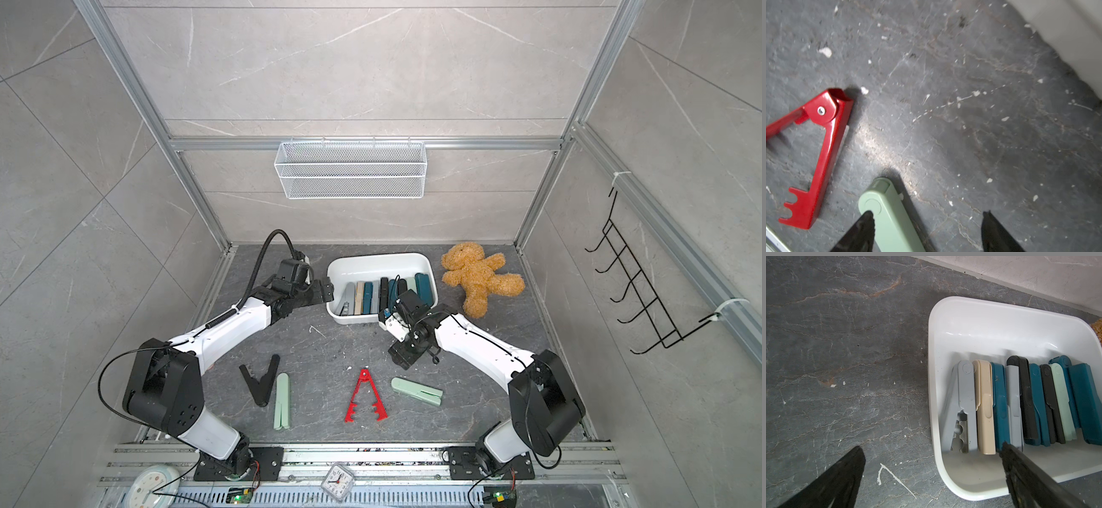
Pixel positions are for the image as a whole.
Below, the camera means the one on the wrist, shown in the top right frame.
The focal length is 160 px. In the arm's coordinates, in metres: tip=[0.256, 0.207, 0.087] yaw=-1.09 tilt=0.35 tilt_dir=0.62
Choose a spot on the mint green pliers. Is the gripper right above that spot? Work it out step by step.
Mint green pliers: at (893, 227)
Where the gripper would land: (935, 168)
Offset right in the picture: about -0.038 m
Offset up in the picture: about -0.048 m
Picture right, in the arm's axes = (cos(yaw), sin(yaw)) = (cos(-1.09), sin(-1.09)) = (0.462, -0.887)
Picture up, in the arm's axes = (-sin(yaw), cos(yaw)) = (0.887, 0.462)
Move = offset right * picture right + offset up * picture up = -0.038 * (0.462, -0.887) + (-0.048) * (0.887, 0.462) = (-0.060, 0.012) m
Goal = tip + move = (0.256, 0.207) + (-0.060, 0.012) = (0.196, 0.219) m
Distance to move = sqrt((-0.060)^2 + 0.012^2) = 0.061 m
Lined up (within 0.02 m)? 0.061 >= 0.02, so no
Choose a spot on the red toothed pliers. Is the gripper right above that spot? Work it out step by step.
Red toothed pliers: at (821, 166)
Where the gripper would land: (935, 168)
Offset right in the picture: about -0.111 m
Offset up in the picture: about 0.005 m
Picture right, in the arm's axes = (cos(yaw), sin(yaw)) = (cos(-1.09), sin(-1.09)) = (0.462, -0.887)
Picture up, in the arm's axes = (-sin(yaw), cos(yaw)) = (0.887, 0.462)
Move = offset right * picture right + offset up * picture up = -0.111 * (0.462, -0.887) + 0.005 * (0.887, 0.462) = (-0.047, 0.101) m
Goal = tip + move = (0.256, 0.207) + (-0.047, 0.101) = (0.209, 0.308) m
Distance to move = sqrt((-0.047)^2 + 0.101^2) = 0.111 m
Lined up (within 0.02 m)? 0.111 >= 0.02, so no
